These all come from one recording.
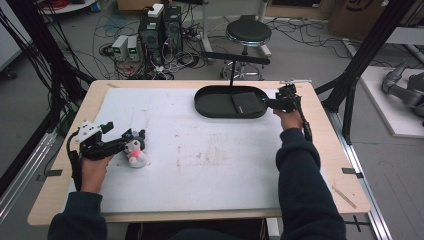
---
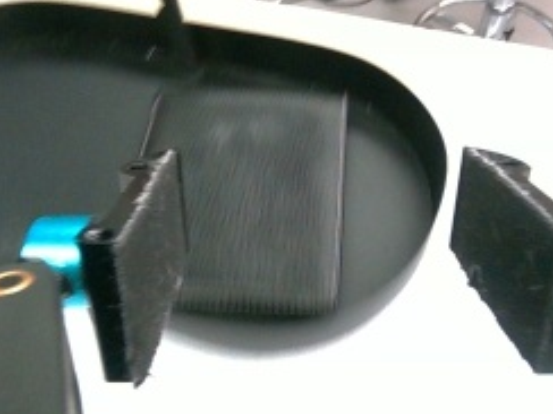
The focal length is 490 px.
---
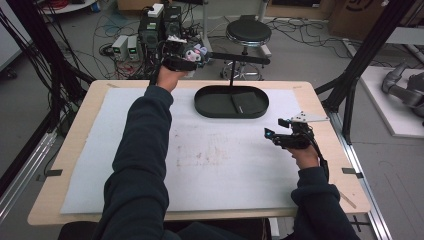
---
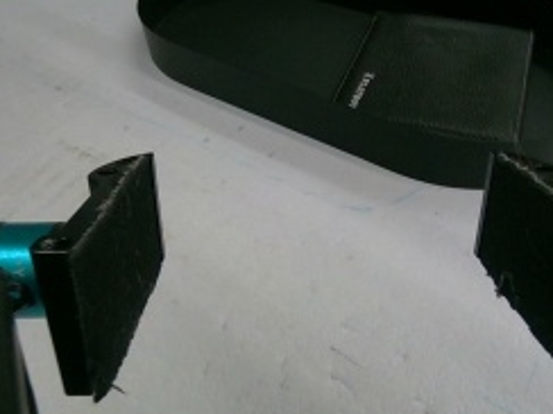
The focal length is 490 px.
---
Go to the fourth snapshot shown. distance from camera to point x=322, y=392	172 mm
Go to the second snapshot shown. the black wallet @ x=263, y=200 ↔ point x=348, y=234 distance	40 mm
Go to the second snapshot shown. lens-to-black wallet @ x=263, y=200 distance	209 mm
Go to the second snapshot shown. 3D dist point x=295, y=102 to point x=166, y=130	63 mm
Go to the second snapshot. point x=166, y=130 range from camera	237 mm
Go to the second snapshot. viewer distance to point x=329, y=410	176 mm
